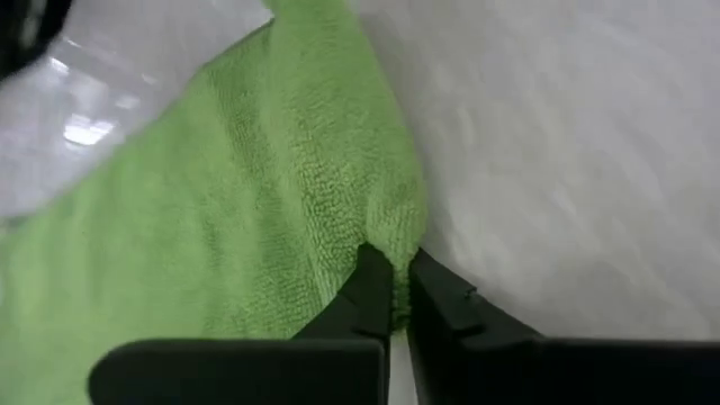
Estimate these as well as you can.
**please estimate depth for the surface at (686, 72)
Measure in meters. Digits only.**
0.083

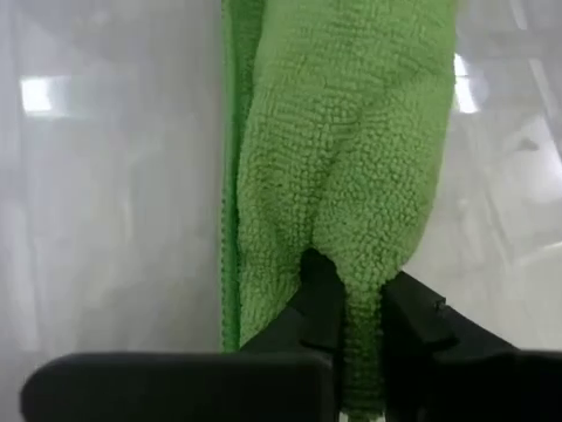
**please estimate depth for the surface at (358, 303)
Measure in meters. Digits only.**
0.082

